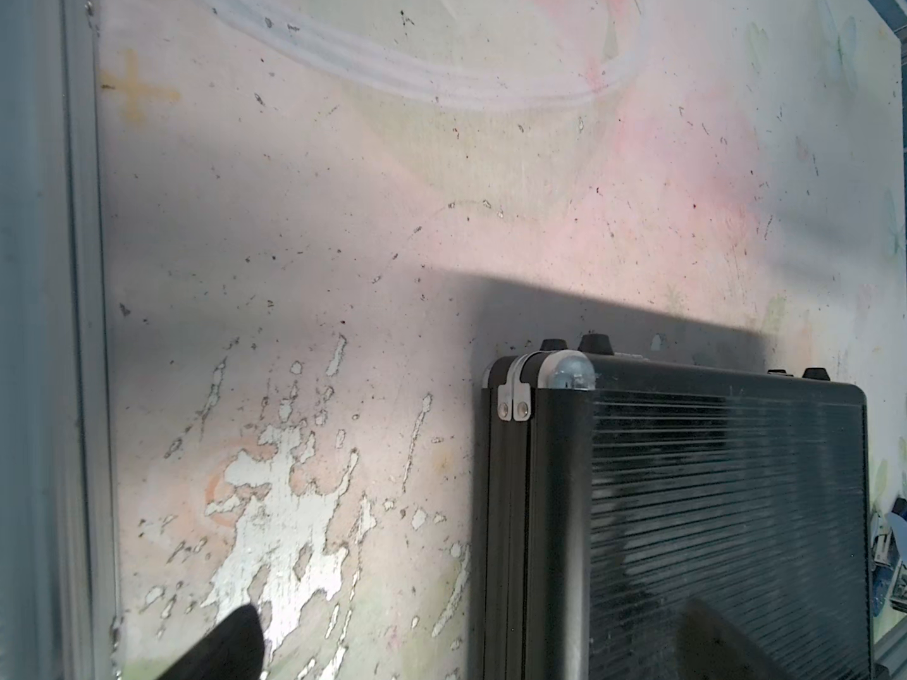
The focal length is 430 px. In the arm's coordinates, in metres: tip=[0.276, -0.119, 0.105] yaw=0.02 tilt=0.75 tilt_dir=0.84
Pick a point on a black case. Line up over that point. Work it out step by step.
Black case: pixel (724, 519)
Going straight down, the gripper lands at: (350, 493)
Error right in the picture ≈ 0.167 m
Error up in the picture ≈ -0.021 m
Picture right, in the arm's axes = (cos(yaw), sin(yaw)) = (cos(0.02), sin(0.02)) = (1.000, 0.020)
Picture up, in the arm's axes = (-sin(yaw), cos(yaw)) = (-0.020, 1.000)
Move = error right × picture right + error up × picture up = 0.167 × (1.000, 0.020) + (-0.021) × (-0.020, 1.000) = (0.167, -0.018) m
Target = tip + move = (0.276, -0.119) + (0.167, -0.018) = (0.443, -0.137) m
Distance to move = √(0.167² + (-0.018)²) = 0.168 m
Lined up before the move (within 0.02 m)? 0.168 ≥ 0.02, so no
